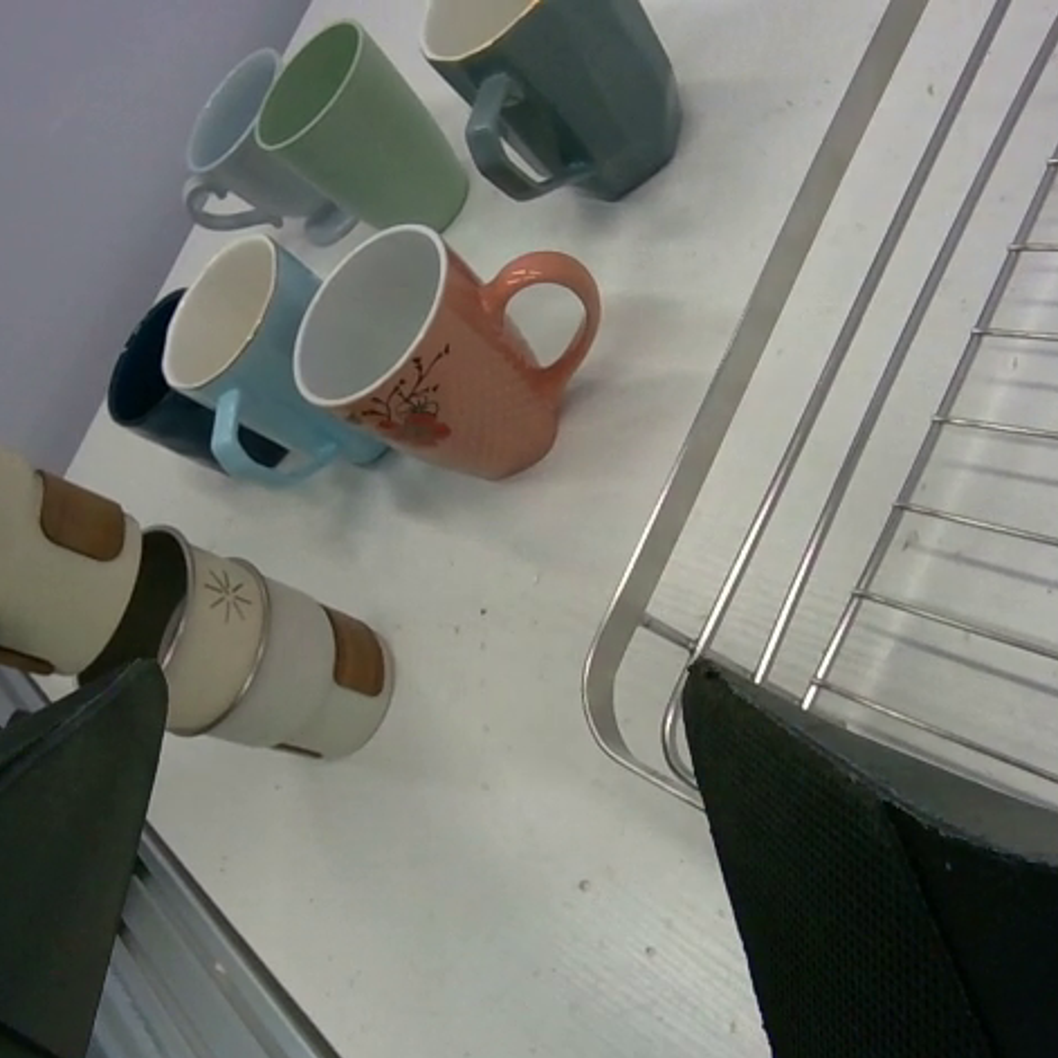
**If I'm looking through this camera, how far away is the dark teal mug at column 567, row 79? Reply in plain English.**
Approximately 35.6 cm.

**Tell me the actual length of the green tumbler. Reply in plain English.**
Maybe 12.2 cm.

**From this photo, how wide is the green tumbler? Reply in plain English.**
I'd put it at 6.7 cm.

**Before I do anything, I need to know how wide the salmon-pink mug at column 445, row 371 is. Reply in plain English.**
Something like 7.4 cm.

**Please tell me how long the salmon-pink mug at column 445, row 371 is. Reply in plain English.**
I make the salmon-pink mug at column 445, row 371 about 11.0 cm.

